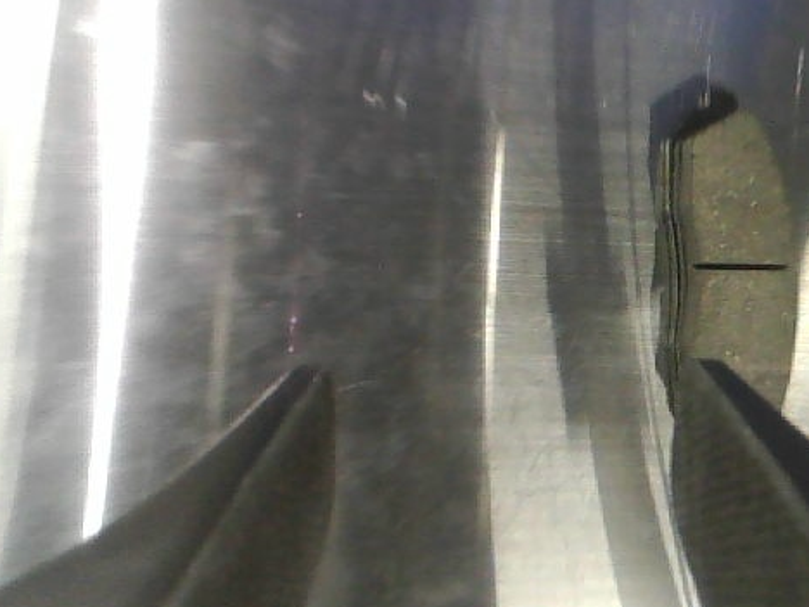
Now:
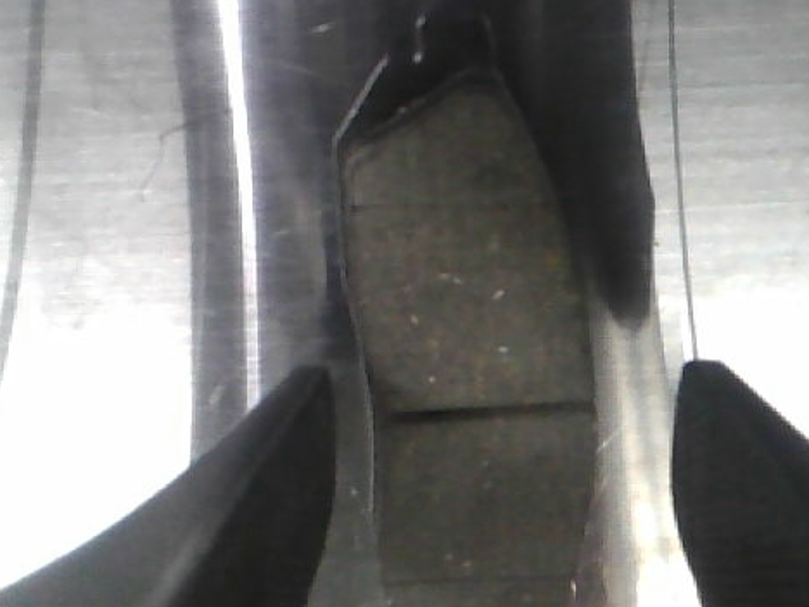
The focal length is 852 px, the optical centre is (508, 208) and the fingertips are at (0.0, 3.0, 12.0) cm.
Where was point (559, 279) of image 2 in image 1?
[780, 198]
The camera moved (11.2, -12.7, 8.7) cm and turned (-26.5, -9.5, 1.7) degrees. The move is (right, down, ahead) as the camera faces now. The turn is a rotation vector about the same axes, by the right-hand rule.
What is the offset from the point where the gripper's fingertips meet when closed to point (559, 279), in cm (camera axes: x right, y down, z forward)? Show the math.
In image 1: (780, 198)
Lens distortion: small
Without the rotation = (780, 198) rotated by (26.5, 9.5, -1.7) degrees = (991, -262)
Disparity in y = -262 - 279 = -541 px
Pixels from centre = -262 - 208 = -470 px
Depth = (focal length × move down - pixels from centre × move ahead) / disparity = (852 × (-12.7) - (-470) × 8.7) / (-541) = (-10820.4 - (-4089)) / (-541) = -6731.4 / (-541) = 12.4 cm
Right of the camera = (x - centre x) × depth / focal length = (559 - 508) × 12.4 / 852 = 0.7 cm
Down from the camera = (y - centre y) × depth / focal length = (279 - 208) × 12.4 / 852 = 1.0 cm
From the fingertips = (right, down, depth) - fingertips = (0.7, 1.0, 12.4) - (0.0, 3.0, 12.0) = (0.7, -2.0, 0.4) cm
Would closing now pinch that exact spot? maybe
